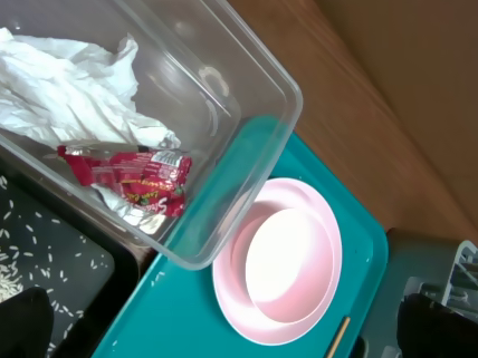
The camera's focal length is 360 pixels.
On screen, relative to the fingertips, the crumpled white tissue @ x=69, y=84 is higher.
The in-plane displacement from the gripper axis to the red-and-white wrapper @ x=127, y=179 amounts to 0.081 m left and 0.057 m down.
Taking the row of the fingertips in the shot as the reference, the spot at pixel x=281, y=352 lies below it.
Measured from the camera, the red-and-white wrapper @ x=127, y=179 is 0.295 m away.
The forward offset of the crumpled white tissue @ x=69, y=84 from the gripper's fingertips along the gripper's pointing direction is 0.208 m.
